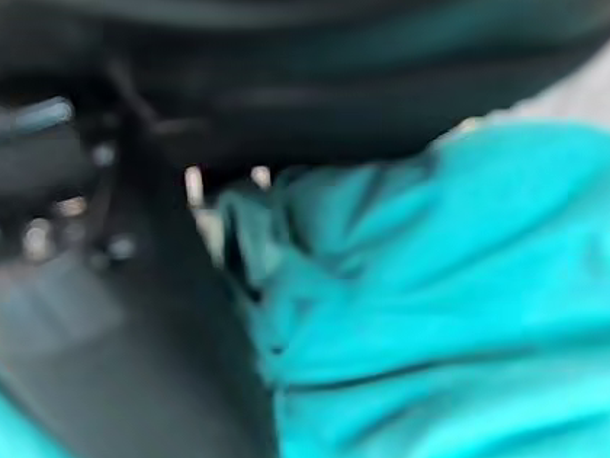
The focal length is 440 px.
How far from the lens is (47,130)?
0.055 m

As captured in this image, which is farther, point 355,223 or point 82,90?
point 355,223

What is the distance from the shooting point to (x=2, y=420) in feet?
0.229

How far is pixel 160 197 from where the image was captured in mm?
62

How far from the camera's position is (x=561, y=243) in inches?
3.97

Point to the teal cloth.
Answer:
(478, 343)

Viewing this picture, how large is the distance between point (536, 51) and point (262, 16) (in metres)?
0.049

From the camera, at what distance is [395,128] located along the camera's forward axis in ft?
0.286

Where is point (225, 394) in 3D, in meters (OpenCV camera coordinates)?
(-0.013, 0.028, 0.070)

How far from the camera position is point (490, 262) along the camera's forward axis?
0.322 feet

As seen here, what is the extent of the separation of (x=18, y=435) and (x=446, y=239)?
0.296 ft

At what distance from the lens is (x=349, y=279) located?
9.3 cm

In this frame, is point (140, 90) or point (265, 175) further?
point (265, 175)

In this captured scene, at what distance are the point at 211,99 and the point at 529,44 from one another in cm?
5.4

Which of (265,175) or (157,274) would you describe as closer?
(157,274)

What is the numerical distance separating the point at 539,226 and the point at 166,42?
85 millimetres

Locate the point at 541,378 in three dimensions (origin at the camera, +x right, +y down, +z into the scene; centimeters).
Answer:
(5.2, 3.3, 9.6)

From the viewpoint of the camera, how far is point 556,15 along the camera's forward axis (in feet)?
0.248
